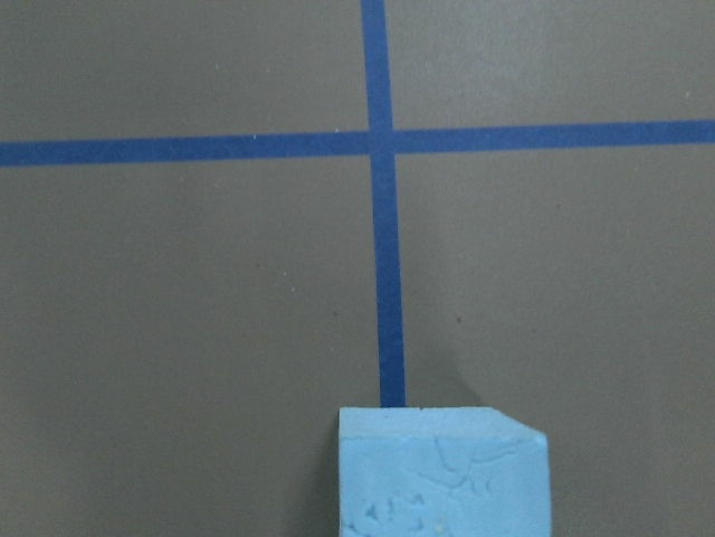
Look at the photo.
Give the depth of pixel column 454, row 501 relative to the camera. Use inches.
Roughly 5.4in.
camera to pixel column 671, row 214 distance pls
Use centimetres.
Roughly 20.9cm.
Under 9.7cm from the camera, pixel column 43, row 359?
Nope.
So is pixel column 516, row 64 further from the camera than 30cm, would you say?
Nope.
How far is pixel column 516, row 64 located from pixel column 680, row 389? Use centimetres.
Roughly 14.6cm.
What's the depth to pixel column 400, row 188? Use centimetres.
Roughly 20.8cm.
